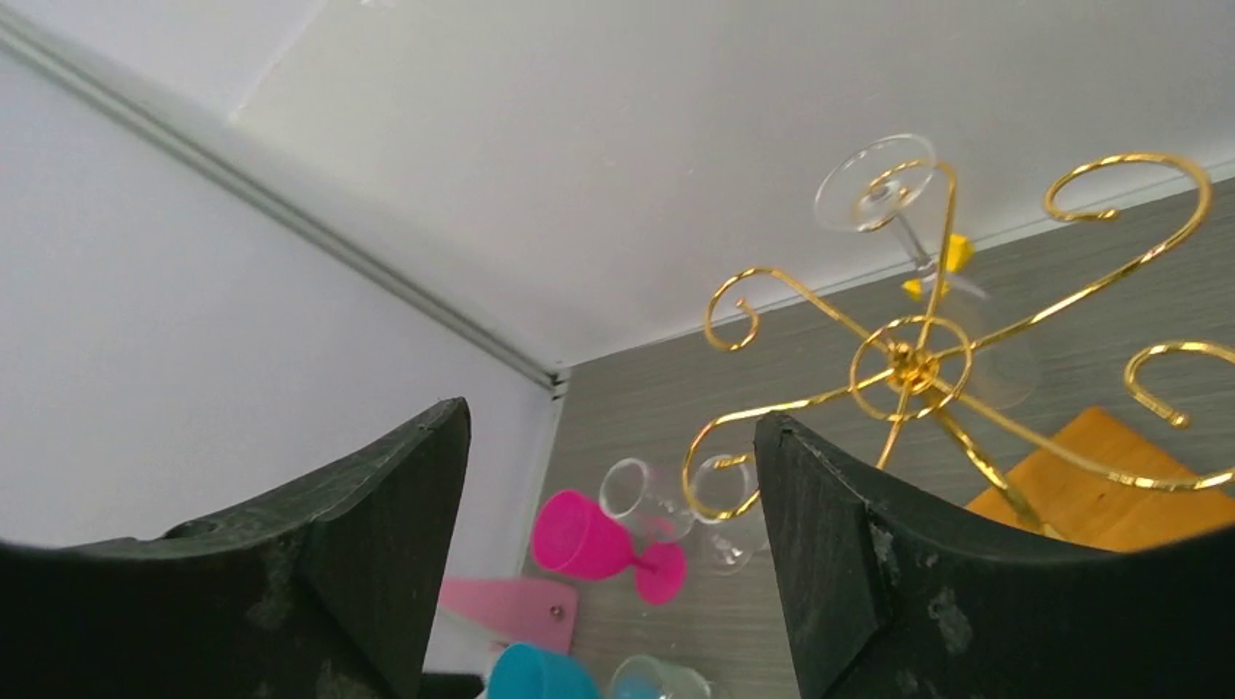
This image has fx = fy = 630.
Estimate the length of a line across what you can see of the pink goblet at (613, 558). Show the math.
Real span ≈ 18.4 cm
Opposite edges: (538, 518), (677, 592)
Span in pixels = sqrt((677 - 538)^2 + (592 - 518)^2) = 157 px
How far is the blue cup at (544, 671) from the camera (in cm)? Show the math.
Real span ≈ 9.0 cm
Opposite edges: (492, 671), (584, 671)
Span in pixels = 584 - 492 = 92 px
Distance = focal length * real span / span in pixels = 630 * 9.0 / 92 = 61.6 cm
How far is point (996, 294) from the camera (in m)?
0.629
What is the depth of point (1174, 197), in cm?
56.1
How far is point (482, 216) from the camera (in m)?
0.800
